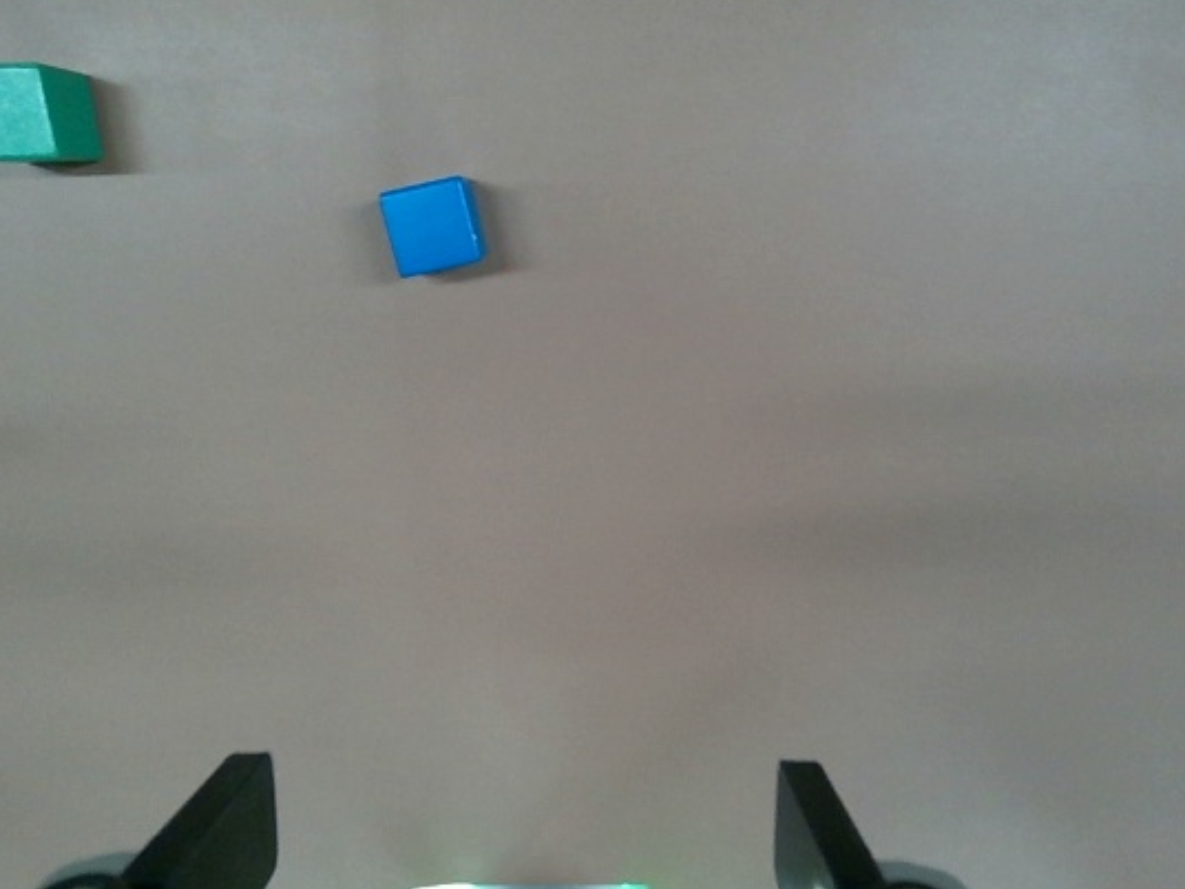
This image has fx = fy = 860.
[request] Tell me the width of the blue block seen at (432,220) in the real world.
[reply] My estimate is 5.3 cm.
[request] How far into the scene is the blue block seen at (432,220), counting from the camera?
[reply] 49.4 cm from the camera.
